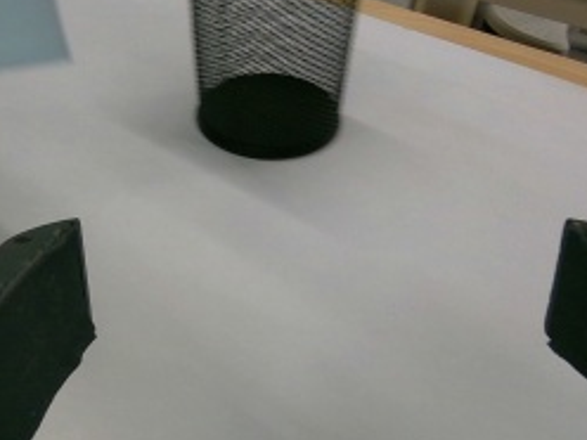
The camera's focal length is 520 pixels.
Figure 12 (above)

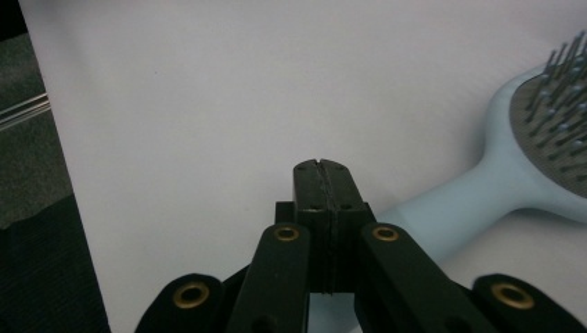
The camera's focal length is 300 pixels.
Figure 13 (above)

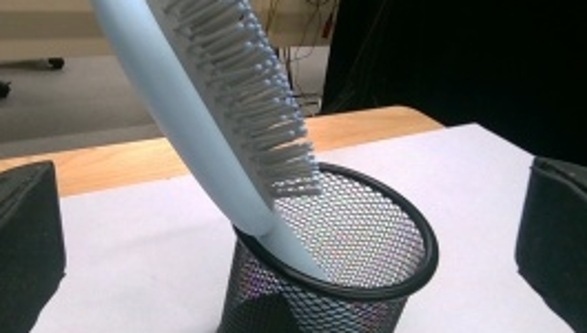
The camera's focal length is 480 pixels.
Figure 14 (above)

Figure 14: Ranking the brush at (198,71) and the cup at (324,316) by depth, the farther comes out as the cup.
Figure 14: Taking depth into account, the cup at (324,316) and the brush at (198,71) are 10 centimetres apart.
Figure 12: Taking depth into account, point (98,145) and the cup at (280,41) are 11 centimetres apart.
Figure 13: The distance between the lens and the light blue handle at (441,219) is 11 centimetres.
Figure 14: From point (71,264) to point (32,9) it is 114 centimetres.
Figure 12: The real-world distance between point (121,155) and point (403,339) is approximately 17 centimetres.
